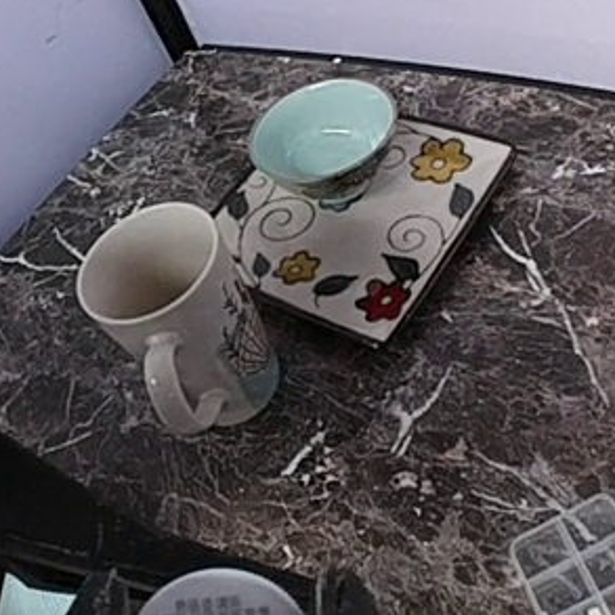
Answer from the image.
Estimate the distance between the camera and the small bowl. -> 58.0 centimeters
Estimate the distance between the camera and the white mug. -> 42.6 centimeters
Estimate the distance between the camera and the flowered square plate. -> 52.4 centimeters
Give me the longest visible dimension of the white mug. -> 15.2 centimeters
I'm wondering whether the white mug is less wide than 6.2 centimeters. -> no
